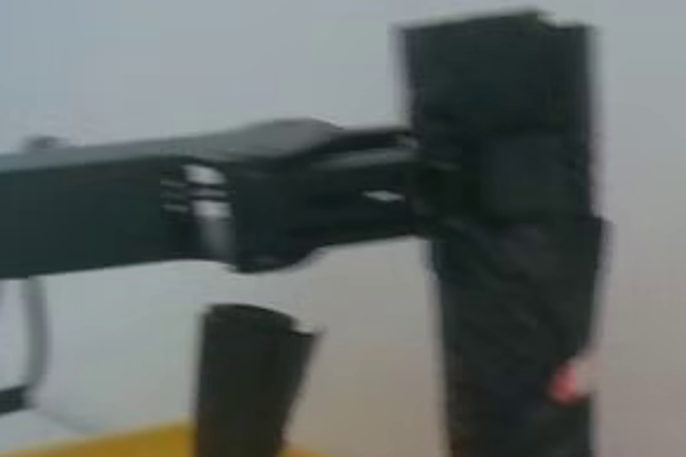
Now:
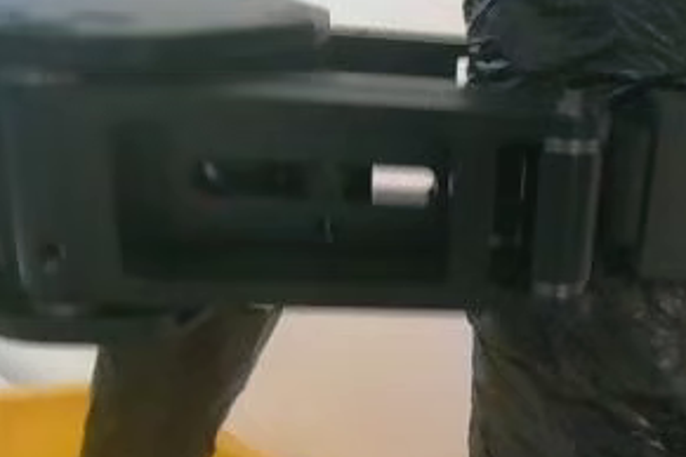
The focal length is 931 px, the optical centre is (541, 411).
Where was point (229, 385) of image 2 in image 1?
[290, 391]
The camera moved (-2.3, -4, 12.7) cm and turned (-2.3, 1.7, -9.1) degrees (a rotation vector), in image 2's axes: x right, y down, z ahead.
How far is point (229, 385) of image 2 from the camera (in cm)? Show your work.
Same point in image 1: (290, 391)
Lens distortion: small
With the camera's turn undone = (290, 391) rotated by (2.3, -1.7, 9.1) degrees = (269, 311)
Disparity in y = 311 - 385 = -74 px
Pixels from centre = 311 - 411 = -100 px
Depth = (focal length × move down - pixels from centre × move ahead) / disparity = (931 × (-4) - (-100) × 12.7) / (-74) = (-3724 - (-1270)) / (-74) = -2454 / (-74) = 33.2 cm
